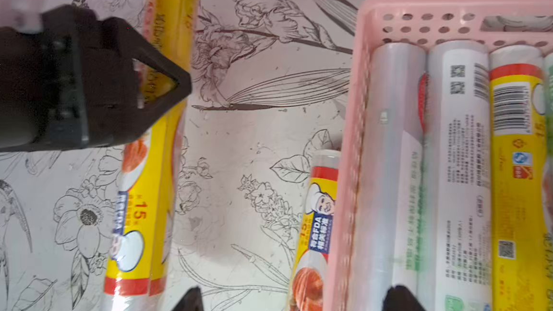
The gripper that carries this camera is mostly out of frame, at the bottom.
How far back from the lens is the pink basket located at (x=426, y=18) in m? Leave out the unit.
0.257
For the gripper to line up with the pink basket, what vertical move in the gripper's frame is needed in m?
0.042 up
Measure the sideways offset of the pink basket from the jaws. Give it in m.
0.102 to the right
